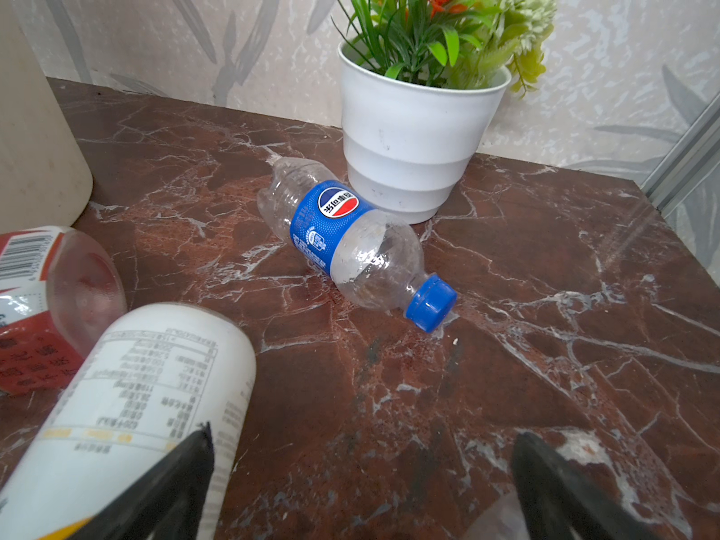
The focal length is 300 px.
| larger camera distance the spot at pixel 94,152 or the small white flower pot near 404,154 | The spot at pixel 94,152 |
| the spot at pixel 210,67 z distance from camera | 40.6 cm |
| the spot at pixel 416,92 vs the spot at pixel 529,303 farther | The spot at pixel 529,303 |
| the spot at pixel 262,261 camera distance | 23.8 cm |
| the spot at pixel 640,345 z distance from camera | 22.4 cm |
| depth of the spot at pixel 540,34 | 23.2 cm |
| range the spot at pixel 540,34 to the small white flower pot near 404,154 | 13.7 cm |
